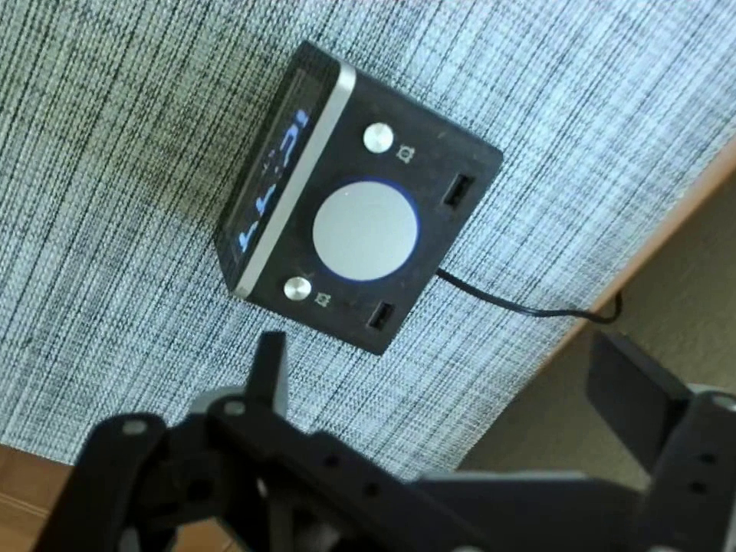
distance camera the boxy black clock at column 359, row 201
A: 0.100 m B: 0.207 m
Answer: B
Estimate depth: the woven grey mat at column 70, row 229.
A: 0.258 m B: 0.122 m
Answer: A
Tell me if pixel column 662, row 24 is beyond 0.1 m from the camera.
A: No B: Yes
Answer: B
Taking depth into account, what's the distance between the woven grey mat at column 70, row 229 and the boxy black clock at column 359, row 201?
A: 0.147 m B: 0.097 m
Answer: A
